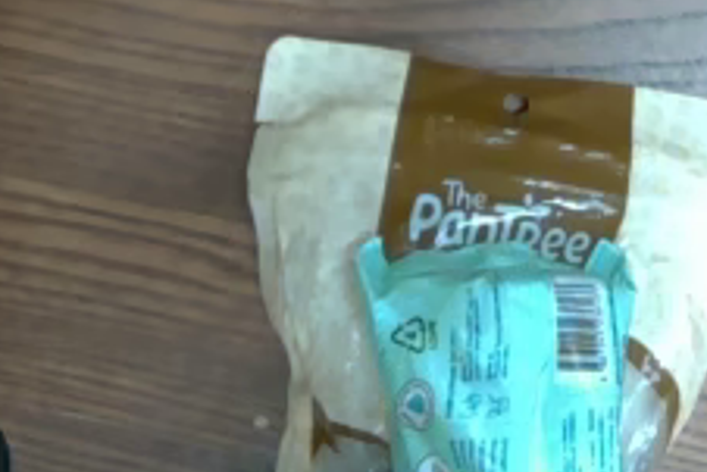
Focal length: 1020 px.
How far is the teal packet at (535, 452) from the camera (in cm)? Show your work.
True size ~ 5.9 cm
Edges: (391, 456), (616, 450)
Apparent size = sqrt((616 - 391)**2 + (456 - 450)**2) = 225 px
Depth = focal length * true size / apparent size = 1020 * 5.9 / 225 = 26.7 cm
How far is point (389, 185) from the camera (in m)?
0.289
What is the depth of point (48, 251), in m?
0.317
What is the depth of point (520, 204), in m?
0.288
